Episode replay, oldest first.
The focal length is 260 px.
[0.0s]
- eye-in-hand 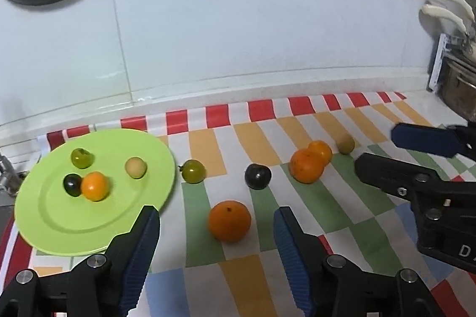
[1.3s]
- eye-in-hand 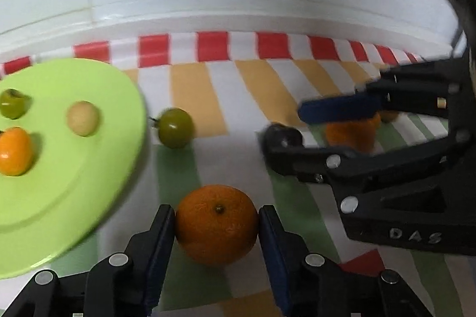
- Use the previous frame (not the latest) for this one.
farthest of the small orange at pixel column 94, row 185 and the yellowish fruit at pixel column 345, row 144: The yellowish fruit.
